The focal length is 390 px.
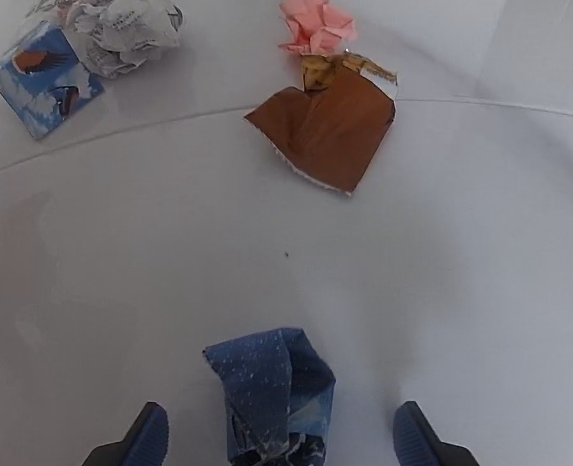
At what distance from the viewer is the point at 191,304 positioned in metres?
0.14

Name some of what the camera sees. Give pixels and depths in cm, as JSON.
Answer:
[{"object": "brown wrapper", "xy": [332, 128], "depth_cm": 15.6}, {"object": "crumpled blue wrapper", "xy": [275, 406], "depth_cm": 8.5}]

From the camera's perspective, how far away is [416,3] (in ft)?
0.74

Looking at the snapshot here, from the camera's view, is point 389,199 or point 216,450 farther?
point 389,199

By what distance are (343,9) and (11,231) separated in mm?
226

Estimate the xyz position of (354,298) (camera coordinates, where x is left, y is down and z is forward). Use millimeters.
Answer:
(-24, 22, 134)

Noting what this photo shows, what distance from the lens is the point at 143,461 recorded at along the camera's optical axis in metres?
0.09

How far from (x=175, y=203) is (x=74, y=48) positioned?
0.468 feet

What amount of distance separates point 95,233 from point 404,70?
168 mm

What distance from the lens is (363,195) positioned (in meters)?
0.15

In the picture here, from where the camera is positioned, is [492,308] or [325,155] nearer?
[492,308]

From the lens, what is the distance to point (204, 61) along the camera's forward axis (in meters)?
0.20

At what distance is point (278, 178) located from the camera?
0.16 m

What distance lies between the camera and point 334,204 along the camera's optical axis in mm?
152

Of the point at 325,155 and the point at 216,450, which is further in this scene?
the point at 325,155

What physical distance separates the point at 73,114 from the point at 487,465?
0.839 ft

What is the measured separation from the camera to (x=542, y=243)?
14.0cm

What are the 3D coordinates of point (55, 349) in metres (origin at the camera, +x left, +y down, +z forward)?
(0.092, 0.043, 0.132)
